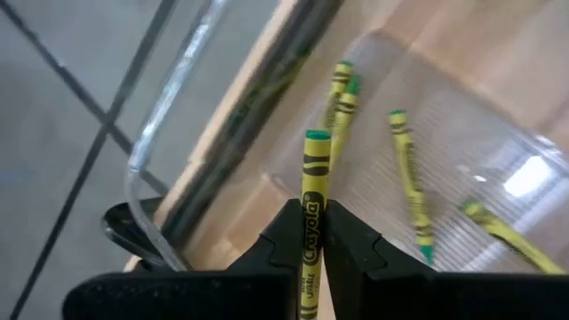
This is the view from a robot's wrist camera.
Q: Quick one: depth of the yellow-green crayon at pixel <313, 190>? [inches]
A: 3.6 in
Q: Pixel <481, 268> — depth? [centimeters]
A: 16.3 cm
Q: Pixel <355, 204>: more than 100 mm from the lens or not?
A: yes
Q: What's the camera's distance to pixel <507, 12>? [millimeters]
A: 153 mm
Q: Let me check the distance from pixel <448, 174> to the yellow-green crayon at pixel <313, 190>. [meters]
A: 0.114 m
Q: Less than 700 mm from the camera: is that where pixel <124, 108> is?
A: no
